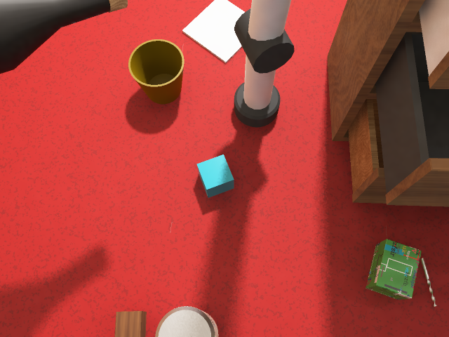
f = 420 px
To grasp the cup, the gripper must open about 8 centimetres.
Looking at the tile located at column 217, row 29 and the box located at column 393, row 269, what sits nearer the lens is the box.
